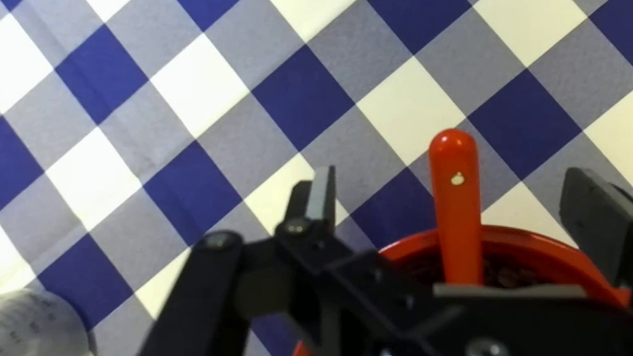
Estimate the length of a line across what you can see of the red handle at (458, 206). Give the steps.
Physical size: about 1.7 cm
Edges: (435, 209), (480, 205)
Size in the image = sqrt((480 - 435)^2 + (209 - 205)^2) = 45 px
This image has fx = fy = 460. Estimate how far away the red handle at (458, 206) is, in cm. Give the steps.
Distance = focal length * physical size / size in the image = 460 * 1.7 / 45 = 17.4 cm
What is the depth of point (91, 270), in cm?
26.0
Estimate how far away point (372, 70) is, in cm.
25.1
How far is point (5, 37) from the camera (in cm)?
27.0
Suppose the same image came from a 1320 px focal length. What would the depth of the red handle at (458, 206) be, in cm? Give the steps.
Distance = focal length * physical size / size in the image = 1320 * 1.7 / 45 = 49.9 cm
